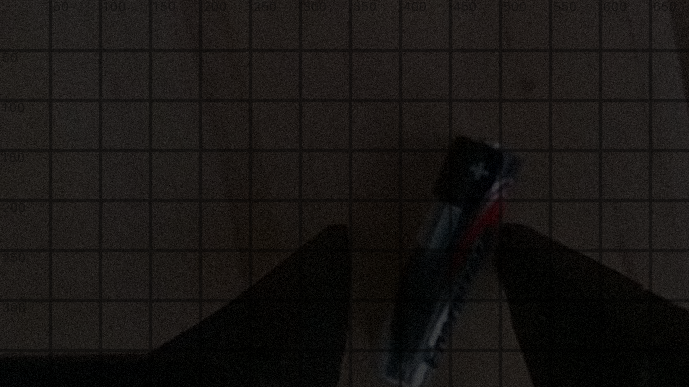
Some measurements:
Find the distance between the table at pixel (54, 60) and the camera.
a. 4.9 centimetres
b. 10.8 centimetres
b
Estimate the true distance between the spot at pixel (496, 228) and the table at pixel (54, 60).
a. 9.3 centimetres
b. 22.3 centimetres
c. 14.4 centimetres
a
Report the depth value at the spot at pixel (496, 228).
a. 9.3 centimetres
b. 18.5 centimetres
a
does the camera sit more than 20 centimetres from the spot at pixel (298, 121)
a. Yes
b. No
b
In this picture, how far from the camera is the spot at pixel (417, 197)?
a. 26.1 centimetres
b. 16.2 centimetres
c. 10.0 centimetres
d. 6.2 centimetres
c
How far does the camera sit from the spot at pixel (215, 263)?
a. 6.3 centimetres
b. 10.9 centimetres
b
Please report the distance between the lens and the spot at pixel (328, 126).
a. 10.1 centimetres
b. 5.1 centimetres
a
